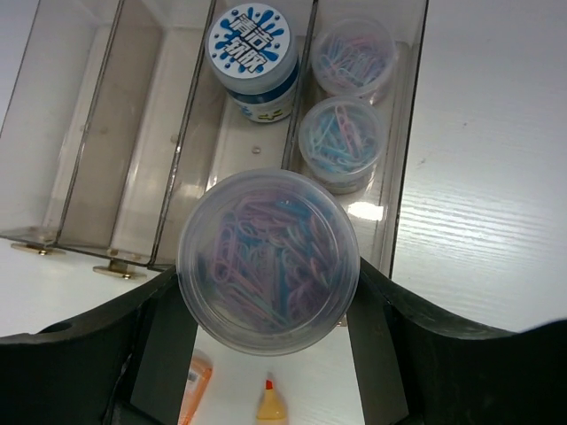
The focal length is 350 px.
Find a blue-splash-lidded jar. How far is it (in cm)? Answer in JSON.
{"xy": [251, 46], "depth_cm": 24.2}
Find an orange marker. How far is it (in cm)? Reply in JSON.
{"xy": [275, 407], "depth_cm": 26.0}
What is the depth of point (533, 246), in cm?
25.7
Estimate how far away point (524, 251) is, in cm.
25.7
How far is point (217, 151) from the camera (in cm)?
31.0
